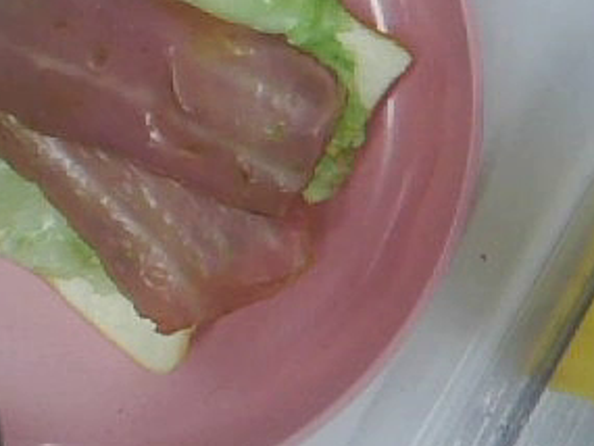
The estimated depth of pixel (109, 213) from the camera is 25.7 cm.
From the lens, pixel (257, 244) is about 26.4 cm away.
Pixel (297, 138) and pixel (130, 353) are 6.8 cm apart.
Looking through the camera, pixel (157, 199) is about 25.9 cm away.
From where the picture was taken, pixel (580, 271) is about 29.5 cm away.
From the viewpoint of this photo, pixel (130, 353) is 26.7 cm away.
